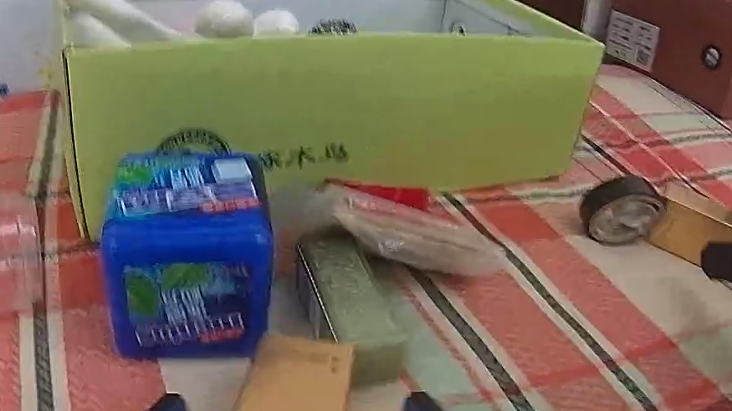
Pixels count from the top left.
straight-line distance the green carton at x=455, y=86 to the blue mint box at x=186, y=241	0.160 m
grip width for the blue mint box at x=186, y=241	0.052 m
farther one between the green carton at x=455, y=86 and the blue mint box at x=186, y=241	the green carton
